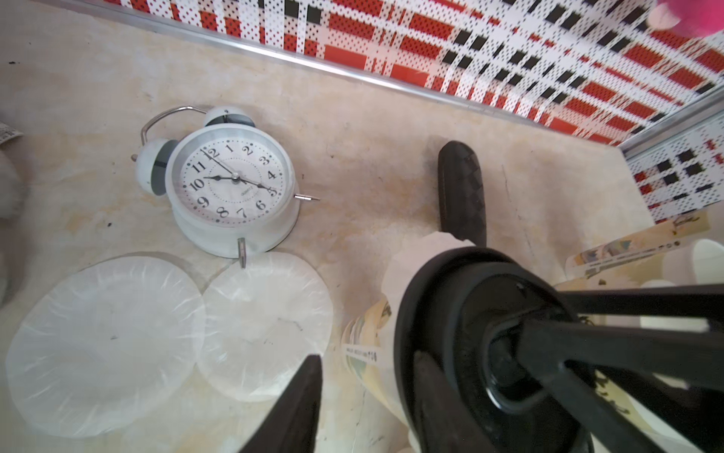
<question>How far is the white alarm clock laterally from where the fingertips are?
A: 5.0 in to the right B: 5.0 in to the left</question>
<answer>B</answer>
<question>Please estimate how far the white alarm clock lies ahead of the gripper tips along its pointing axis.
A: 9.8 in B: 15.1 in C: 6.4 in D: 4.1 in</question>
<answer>C</answer>
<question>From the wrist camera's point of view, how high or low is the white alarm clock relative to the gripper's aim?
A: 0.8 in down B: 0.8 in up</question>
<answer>B</answer>
